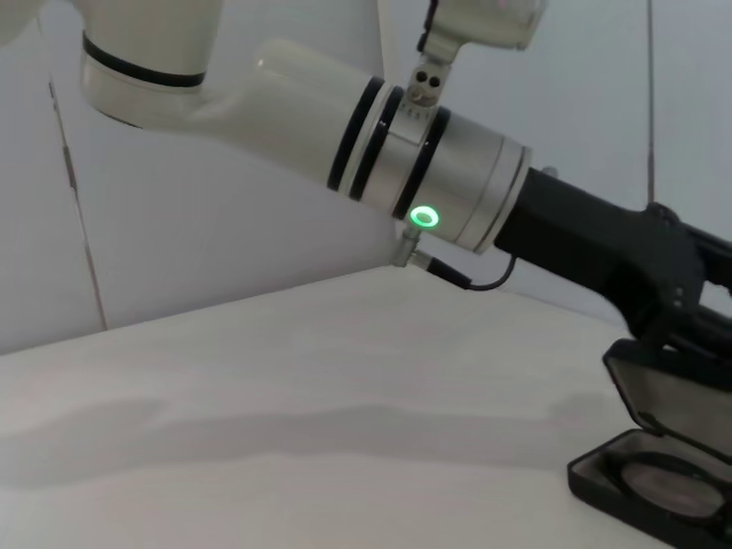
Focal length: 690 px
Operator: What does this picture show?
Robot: A robot arm with a black gripper at an open dark case on a white tabletop.
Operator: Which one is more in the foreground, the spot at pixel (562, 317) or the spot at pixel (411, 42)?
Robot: the spot at pixel (562, 317)
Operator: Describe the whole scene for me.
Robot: A white and silver robot arm with a glowing green ring light reaches over a white surface, with a black gripper on its end. At the lower right, the gripper is at an open black case with a dark-rimmed item inside. Pale panels form the background.
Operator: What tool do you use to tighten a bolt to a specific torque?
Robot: A torque wrench
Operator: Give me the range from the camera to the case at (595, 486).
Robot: 39.2 cm
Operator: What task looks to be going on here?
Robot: The robot seems to be opening or closing a black case.
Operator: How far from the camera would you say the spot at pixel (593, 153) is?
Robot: 62.8 cm
